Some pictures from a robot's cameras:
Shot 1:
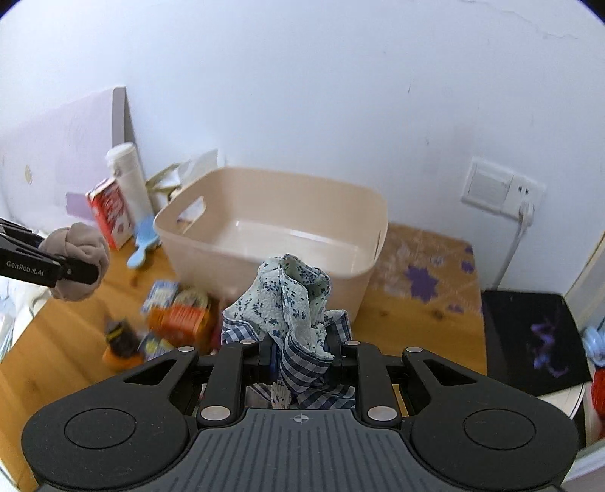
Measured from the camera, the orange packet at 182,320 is three hundred eight millimetres away.
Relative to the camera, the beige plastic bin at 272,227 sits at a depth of five hundred nine millimetres.
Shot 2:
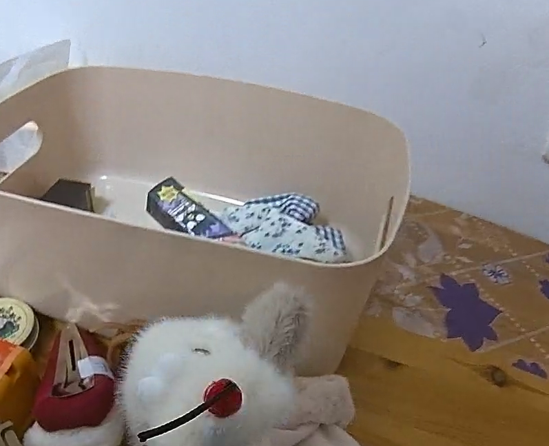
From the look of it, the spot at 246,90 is four hundred three millimetres from the camera.
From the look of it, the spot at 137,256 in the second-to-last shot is four hundred thirty-seven millimetres from the camera.
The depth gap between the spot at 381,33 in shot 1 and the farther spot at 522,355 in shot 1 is fifty-one millimetres.
